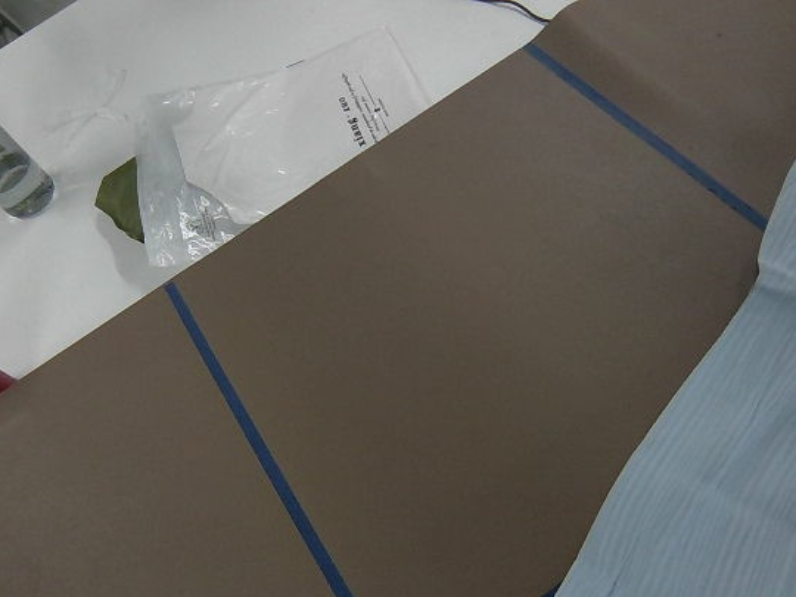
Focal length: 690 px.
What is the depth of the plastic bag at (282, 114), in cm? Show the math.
Physical size ≈ 35.9 cm
Edges: (139, 198), (397, 48)
Size in pixels = √((397 - 139)² + (198 - 48)²) = 298 px
Depth = focal length × physical size / size in pixels = 690 × 35.9 / 298 = 83.1 cm
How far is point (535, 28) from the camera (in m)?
0.79
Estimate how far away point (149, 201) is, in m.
0.73
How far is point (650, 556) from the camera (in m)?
0.42
